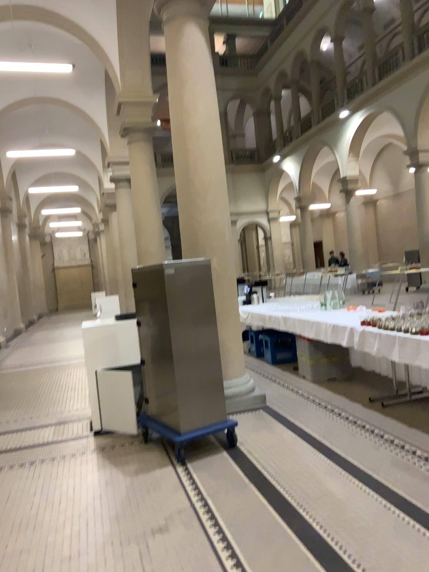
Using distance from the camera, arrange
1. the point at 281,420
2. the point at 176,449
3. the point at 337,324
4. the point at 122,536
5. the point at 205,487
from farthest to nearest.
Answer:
the point at 337,324 > the point at 281,420 > the point at 176,449 > the point at 205,487 > the point at 122,536

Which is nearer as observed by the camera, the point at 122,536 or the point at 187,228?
the point at 122,536

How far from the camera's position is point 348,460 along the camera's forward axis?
10.7ft

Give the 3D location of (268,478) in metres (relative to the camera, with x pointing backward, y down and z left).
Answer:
(-3.10, 1.26, -0.34)

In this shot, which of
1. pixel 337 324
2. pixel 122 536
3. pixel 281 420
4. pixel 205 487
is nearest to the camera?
pixel 122 536

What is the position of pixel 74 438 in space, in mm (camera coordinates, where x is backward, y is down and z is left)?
(-4285, 1380, 1273)

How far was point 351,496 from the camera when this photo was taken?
276cm

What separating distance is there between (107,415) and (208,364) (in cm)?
129

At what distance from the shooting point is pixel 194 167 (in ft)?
15.5

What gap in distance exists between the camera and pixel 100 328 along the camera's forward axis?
175 inches

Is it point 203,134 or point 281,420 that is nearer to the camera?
point 281,420

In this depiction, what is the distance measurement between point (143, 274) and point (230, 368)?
163 centimetres

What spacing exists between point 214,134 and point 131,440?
3017mm

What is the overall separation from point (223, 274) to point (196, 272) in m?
1.24

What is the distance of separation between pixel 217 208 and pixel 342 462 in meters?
2.63

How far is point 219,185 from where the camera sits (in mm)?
4762

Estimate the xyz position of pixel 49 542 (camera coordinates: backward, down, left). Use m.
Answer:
(-2.60, 1.41, 0.91)

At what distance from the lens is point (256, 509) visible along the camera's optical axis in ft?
8.95

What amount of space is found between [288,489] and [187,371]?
3.65ft

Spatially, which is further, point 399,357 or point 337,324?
point 337,324

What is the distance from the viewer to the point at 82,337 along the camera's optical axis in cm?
443

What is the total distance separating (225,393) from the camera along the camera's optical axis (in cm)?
465

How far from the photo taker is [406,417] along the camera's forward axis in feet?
13.4
